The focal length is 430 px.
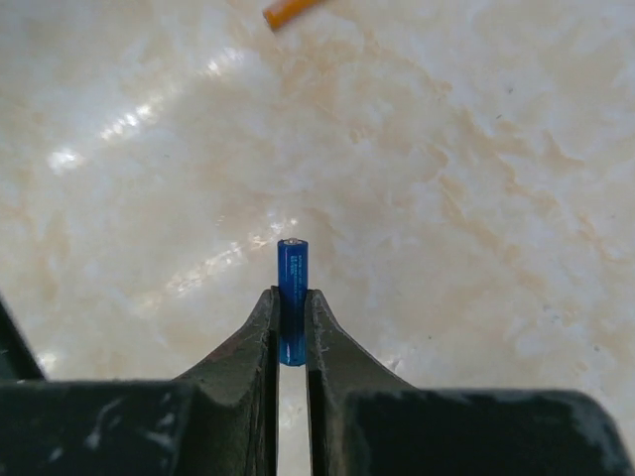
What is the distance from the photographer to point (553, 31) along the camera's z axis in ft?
0.735

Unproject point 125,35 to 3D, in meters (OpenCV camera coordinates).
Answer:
(-0.103, -0.109, 0.227)

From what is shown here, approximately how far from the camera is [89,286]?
0.234m

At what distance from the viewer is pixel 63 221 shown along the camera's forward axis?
0.232 meters

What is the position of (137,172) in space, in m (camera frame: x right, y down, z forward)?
(-0.098, -0.036, 0.230)

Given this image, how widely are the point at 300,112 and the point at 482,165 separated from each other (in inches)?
3.94

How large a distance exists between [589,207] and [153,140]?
0.235 metres

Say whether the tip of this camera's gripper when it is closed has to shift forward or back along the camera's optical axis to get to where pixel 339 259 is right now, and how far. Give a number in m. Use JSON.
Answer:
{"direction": "forward", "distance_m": 0.082}

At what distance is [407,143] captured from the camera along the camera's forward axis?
0.747ft

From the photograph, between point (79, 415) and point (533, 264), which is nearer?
point (79, 415)

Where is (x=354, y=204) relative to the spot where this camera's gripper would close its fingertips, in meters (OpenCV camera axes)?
(0.027, -0.039, 0.081)

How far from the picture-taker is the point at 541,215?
0.750 ft

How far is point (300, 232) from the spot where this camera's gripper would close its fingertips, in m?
0.086

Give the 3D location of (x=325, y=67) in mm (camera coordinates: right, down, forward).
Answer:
(4, -90, 226)

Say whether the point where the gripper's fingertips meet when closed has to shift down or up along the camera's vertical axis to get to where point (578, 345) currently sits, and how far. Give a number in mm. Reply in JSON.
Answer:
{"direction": "down", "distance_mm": 36}

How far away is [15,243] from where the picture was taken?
9.17 inches

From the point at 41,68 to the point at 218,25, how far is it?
0.329 feet

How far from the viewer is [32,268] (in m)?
0.234

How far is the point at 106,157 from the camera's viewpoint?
230 millimetres

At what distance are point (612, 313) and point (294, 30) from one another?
22.7 cm

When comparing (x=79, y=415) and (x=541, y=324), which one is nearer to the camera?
(x=79, y=415)

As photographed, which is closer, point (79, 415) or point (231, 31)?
point (79, 415)

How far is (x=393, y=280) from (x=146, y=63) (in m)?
0.176

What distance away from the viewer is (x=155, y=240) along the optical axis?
0.232 meters

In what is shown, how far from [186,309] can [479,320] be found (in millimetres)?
159
